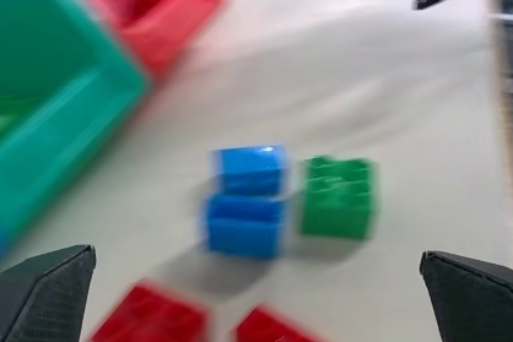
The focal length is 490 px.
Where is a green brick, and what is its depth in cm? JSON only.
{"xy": [340, 202], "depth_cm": 21.4}
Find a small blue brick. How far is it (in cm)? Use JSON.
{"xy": [250, 171], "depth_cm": 23.5}
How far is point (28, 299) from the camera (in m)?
0.071
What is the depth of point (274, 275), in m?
0.212
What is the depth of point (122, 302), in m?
0.182
